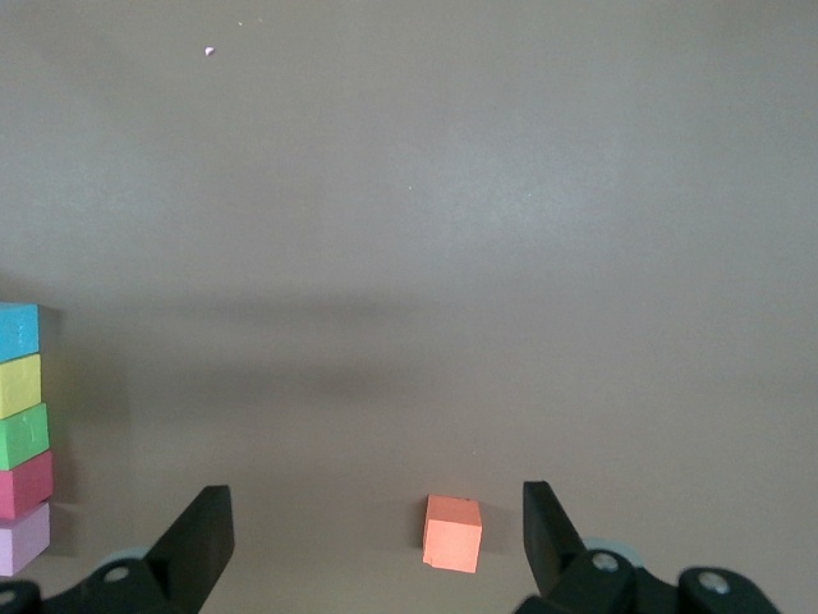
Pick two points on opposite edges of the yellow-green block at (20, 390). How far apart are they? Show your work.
True size ≈ 6.1 cm
Opposite edges: (19, 359), (21, 410)
Size in the image = √((21 − 19)² + (410 − 359)²) = 51 px
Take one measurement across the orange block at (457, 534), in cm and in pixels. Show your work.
True size ≈ 6.3 cm
Opposite edges: (425, 530), (479, 537)
Size in the image = √((479 − 425)² + (537 − 530)²) = 54 px
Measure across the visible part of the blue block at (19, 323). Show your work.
True size ≈ 6.2 cm
Opposite edges: (19, 303), (19, 357)
Size in the image = 357 − 303 = 54 px
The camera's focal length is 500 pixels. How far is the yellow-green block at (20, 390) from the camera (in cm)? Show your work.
Distance = focal length × true size ÷ size in the image = 500 × 6.1 ÷ 51 = 59.8 cm
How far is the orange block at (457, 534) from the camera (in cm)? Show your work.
Distance = focal length × true size ÷ size in the image = 500 × 6.3 ÷ 54 = 58.3 cm
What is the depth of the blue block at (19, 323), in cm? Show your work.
Distance = focal length × true size ÷ size in the image = 500 × 6.2 ÷ 54 = 57.4 cm
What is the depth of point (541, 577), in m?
0.128
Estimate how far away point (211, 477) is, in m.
0.622
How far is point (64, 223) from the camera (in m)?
0.580
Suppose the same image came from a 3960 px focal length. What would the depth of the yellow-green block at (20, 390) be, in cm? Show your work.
Distance = focal length × true size ÷ size in the image = 3960 × 6.1 ÷ 51 = 473.6 cm
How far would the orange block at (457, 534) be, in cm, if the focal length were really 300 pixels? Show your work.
Distance = focal length × true size ÷ size in the image = 300 × 6.3 ÷ 54 = 35.0 cm
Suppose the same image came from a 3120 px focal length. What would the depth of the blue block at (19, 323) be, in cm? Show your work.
Distance = focal length × true size ÷ size in the image = 3120 × 6.2 ÷ 54 = 358.2 cm
